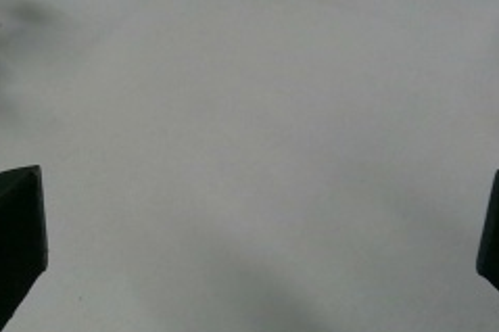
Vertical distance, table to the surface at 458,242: 0 mm.
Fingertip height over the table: 81 mm.
